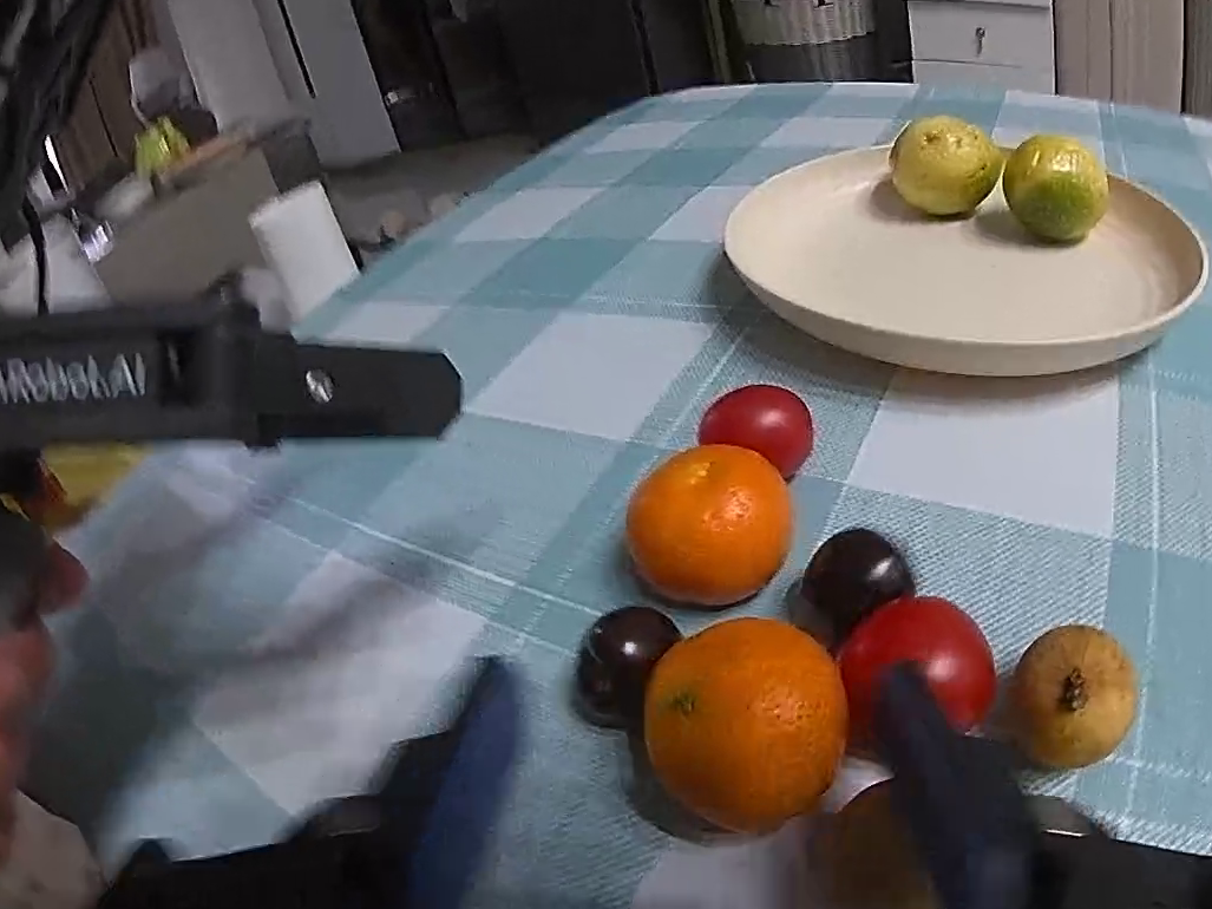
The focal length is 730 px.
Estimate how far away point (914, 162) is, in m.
0.29
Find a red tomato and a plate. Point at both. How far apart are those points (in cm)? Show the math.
Red tomato: pixel (765, 419), depth ≈ 19.0 cm
Plate: pixel (883, 280), depth ≈ 27.8 cm
Offset in the image plane ≈ 8.9 cm
Depth offset = 27.8 - 19.0 = 8.8 cm
Straight-line distance = sqrt(offset in the image plane^2 + depth offset^2) = sqrt(8.9^2 + 8.8^2) = 12.5 cm
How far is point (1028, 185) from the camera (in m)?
0.26
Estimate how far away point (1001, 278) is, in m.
0.27
